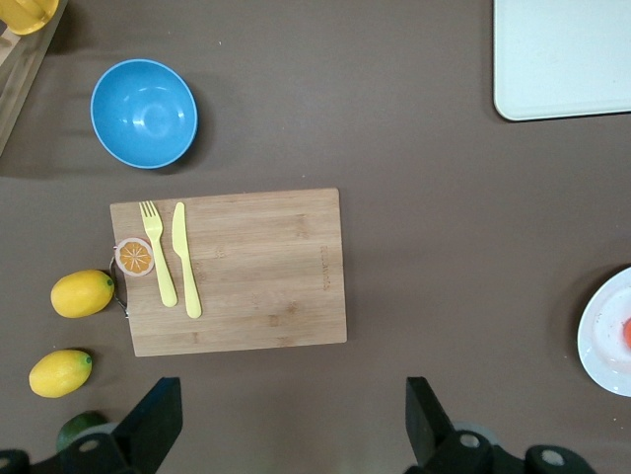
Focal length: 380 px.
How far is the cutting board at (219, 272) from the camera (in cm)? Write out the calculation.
Actual span ≈ 32.3 cm
Edges: (125, 279), (342, 265)
Span in the image = √((342 - 125)² + (279 - 265)²) = 217 px
Depth = focal length × actual span / span in the image = 380 × 32.3 / 217 = 56.6 cm
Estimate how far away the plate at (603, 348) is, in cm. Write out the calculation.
Actual span ≈ 16.8 cm
Edges: (604, 284), (604, 387)
Span in the image = 387 - 284 = 103 px
Depth = focal length × actual span / span in the image = 380 × 16.8 / 103 = 62.0 cm
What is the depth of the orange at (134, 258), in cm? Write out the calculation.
Actual span ≈ 5.6 cm
Edges: (134, 238), (134, 276)
Span in the image = 276 - 238 = 38 px
Depth = focal length × actual span / span in the image = 380 × 5.6 / 38 = 56.0 cm
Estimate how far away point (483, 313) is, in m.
0.604
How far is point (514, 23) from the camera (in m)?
0.528
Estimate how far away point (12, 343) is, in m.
0.591
